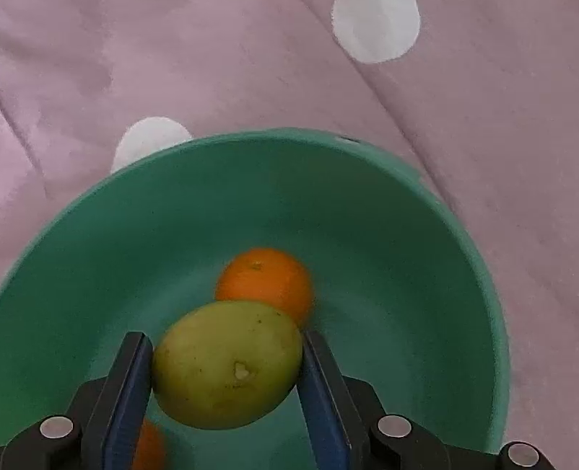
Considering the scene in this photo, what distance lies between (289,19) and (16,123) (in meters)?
0.221

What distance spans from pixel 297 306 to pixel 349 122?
154mm

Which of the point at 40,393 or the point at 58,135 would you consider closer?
the point at 40,393

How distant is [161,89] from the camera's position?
32.1 centimetres

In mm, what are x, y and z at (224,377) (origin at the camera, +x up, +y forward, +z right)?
(-33, 98, -14)

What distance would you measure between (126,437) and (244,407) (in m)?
0.030

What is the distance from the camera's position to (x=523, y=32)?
0.799ft

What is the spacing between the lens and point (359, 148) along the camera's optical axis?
17.5cm

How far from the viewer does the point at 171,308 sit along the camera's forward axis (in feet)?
0.756

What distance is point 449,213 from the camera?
0.148m

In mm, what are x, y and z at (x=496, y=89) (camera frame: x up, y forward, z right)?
(92, 255, 136)

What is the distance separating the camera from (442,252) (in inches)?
6.00

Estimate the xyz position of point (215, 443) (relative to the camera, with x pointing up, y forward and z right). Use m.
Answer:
(-0.099, 0.192, -0.032)

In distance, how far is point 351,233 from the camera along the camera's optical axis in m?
0.203

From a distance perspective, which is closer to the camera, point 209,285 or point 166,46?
point 209,285

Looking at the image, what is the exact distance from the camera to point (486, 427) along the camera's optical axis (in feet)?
0.363

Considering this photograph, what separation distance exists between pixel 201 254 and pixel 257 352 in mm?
139

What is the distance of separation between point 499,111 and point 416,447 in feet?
0.793

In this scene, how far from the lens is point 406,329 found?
7.49 inches

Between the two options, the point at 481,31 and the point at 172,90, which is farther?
the point at 172,90

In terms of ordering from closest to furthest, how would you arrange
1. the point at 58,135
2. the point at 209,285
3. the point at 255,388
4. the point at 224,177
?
the point at 255,388 → the point at 224,177 → the point at 209,285 → the point at 58,135

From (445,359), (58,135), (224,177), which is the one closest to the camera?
(445,359)

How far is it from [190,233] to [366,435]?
16.5 cm
